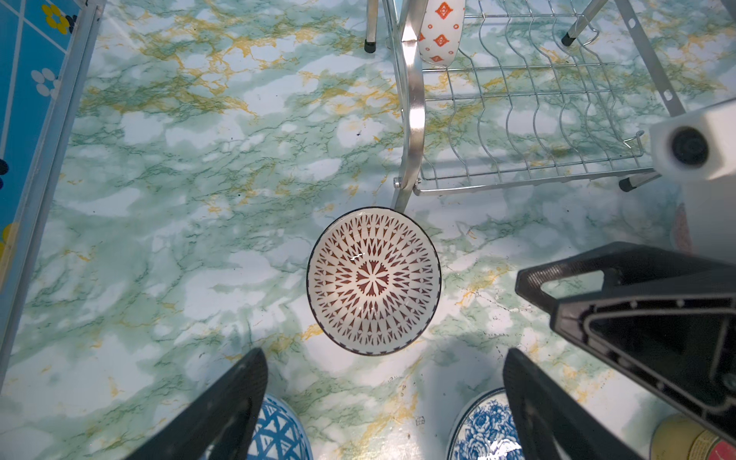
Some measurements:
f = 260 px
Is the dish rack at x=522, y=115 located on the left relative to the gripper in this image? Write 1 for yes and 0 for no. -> 0
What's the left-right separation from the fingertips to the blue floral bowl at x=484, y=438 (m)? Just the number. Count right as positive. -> 0.095
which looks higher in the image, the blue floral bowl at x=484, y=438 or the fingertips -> the fingertips
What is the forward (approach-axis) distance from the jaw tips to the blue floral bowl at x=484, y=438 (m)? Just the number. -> 0.062
